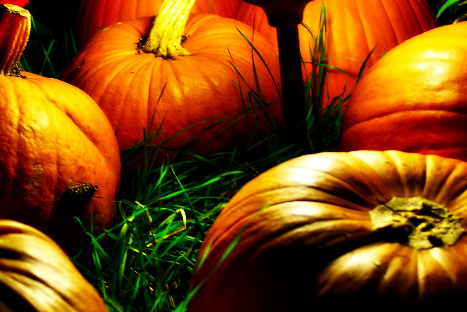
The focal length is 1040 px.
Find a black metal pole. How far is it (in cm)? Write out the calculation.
Pixel: (292, 84)
Edge pixels: (287, 26), (296, 143)
Size in the image = √((296 - 287)² + (143 - 26)²) = 117 px
Real size ≈ 14.4 cm
Depth = focal length · real size / size in the image = 1040 · 14.4 / 117 = 128.0 cm
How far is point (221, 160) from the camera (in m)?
1.307
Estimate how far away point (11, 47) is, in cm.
116.1
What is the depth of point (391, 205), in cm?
92.8
